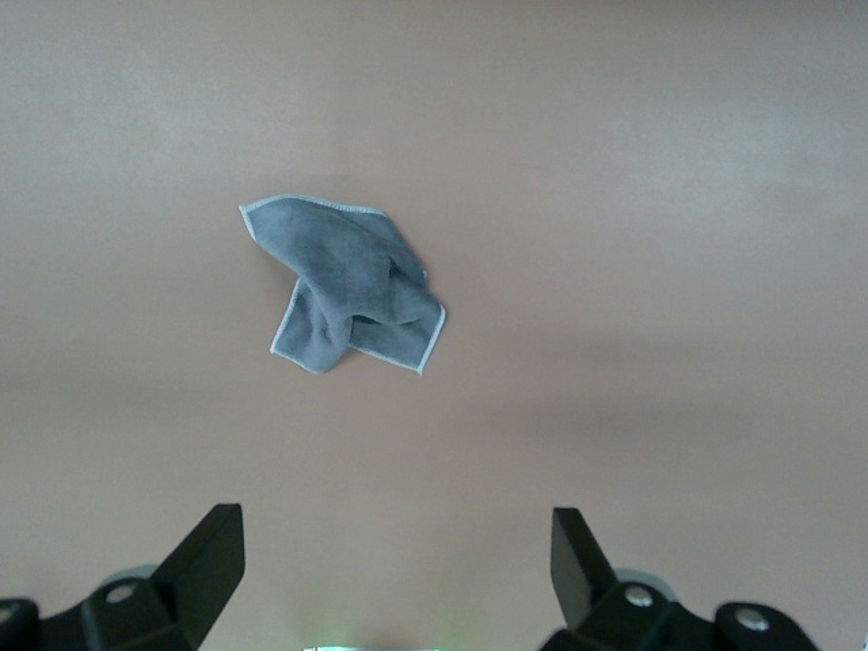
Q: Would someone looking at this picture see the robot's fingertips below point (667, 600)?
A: Nope.
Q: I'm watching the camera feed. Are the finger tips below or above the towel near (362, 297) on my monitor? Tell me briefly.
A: In the frame, the finger tips are below the towel near (362, 297).
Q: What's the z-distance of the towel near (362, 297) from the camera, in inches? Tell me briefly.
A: Close to 20.5 inches.
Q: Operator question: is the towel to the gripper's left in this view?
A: Yep
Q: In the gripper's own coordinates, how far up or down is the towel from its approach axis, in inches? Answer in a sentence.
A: Move 1.9 inches up.
